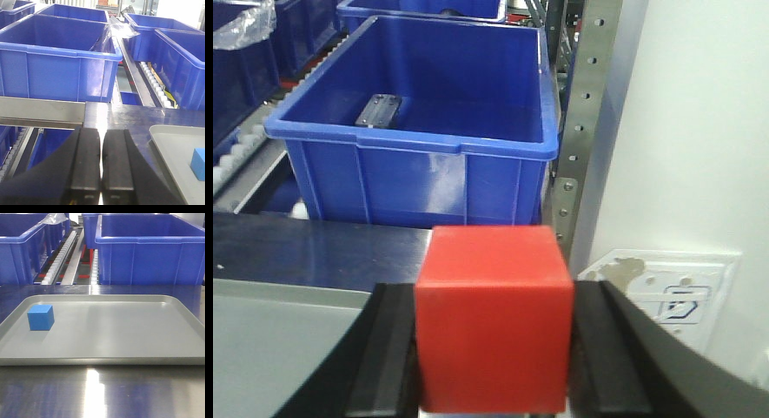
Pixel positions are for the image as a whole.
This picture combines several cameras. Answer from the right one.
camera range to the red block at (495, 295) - 0.090 m.
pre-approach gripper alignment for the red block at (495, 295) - Right: 0.001 m, up: 0.019 m.
